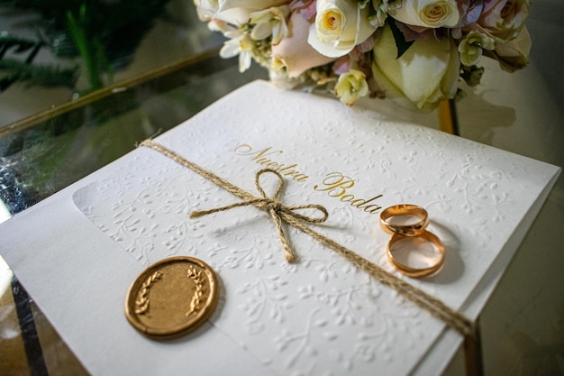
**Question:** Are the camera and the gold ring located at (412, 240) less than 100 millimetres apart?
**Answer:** nope

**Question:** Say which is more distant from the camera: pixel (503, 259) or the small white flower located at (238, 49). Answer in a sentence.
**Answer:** The small white flower located at (238, 49) is the farther one.

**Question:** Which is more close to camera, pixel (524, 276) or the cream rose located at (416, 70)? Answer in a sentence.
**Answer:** Pixel (524, 276) is closest.

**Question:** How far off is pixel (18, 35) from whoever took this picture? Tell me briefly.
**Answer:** About 382 millimetres.

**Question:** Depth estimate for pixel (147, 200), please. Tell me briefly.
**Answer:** About 254 millimetres.

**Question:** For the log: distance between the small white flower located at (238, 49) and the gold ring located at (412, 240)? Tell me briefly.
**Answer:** approx 173 millimetres

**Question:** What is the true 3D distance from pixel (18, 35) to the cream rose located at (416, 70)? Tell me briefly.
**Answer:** About 277 millimetres.

